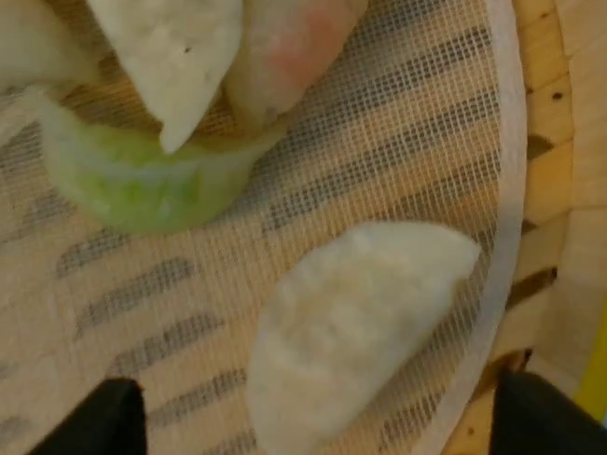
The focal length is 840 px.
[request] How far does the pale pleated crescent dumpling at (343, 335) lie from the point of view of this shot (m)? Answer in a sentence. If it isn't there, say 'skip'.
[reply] The pale pleated crescent dumpling at (343, 335) is at a depth of 0.193 m.
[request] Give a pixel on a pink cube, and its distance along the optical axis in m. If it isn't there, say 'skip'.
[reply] skip
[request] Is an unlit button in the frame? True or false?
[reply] False.
